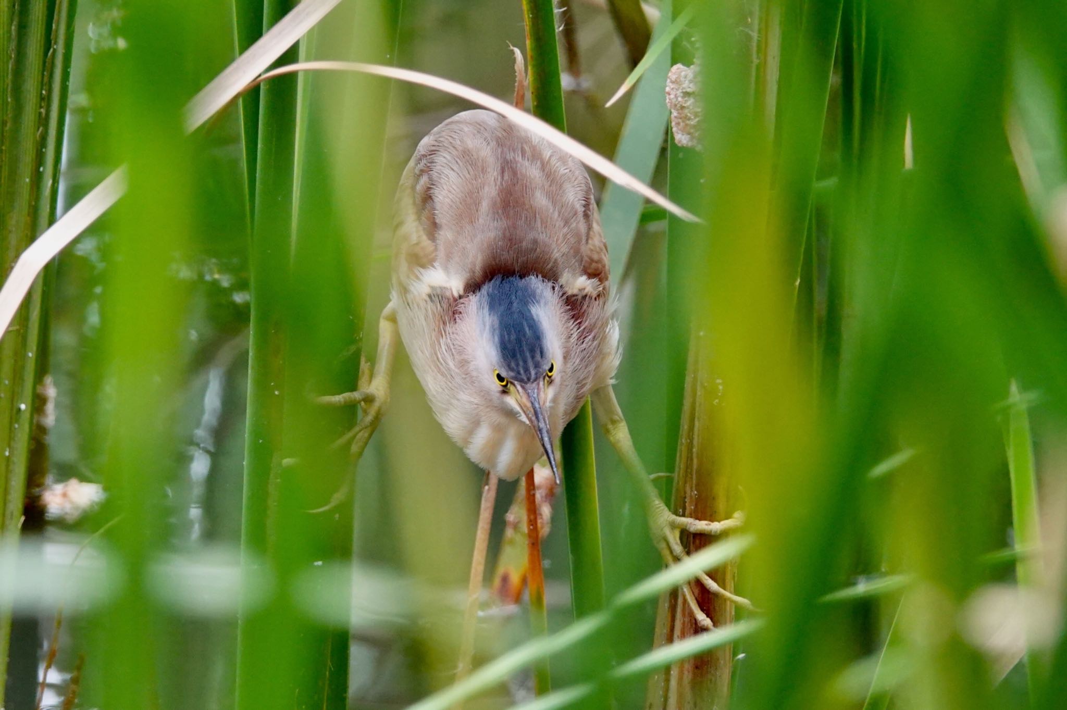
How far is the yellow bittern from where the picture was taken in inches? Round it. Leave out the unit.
20
